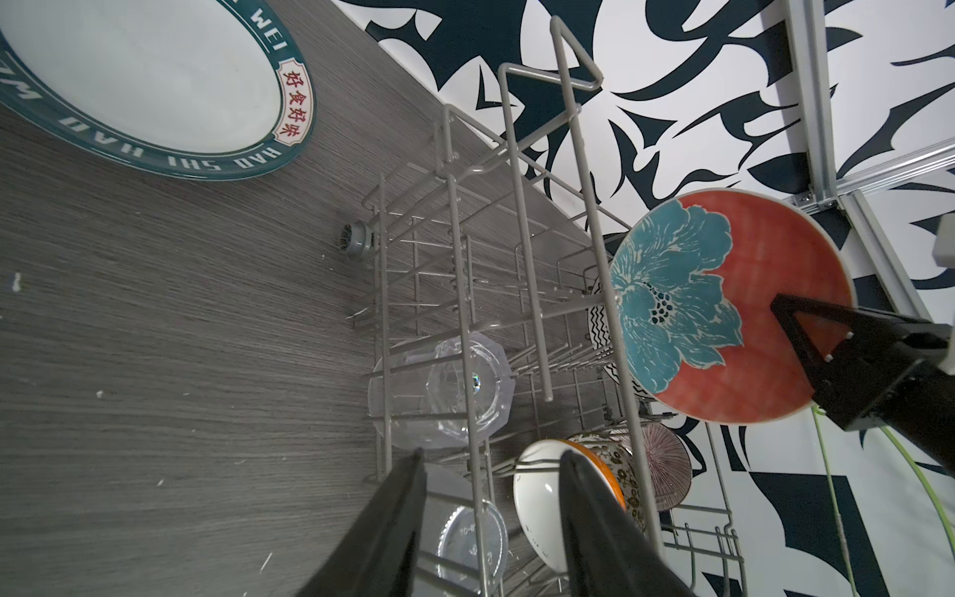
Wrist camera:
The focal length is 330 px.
The forward distance from the fingertips along the gripper's pointing direction to the teal-rimmed plate located at (155, 77) is 22 centimeters.
Distance from the claw tips to the flower plate located at (722, 310) is estimated at 34 centimeters.
To point right at the teal-rimmed plate located at (155, 77), the image-frame shift for the gripper is up.
The lateral offset of the teal-rimmed plate located at (155, 77) from the gripper fingertips is 24 centimeters to the left.
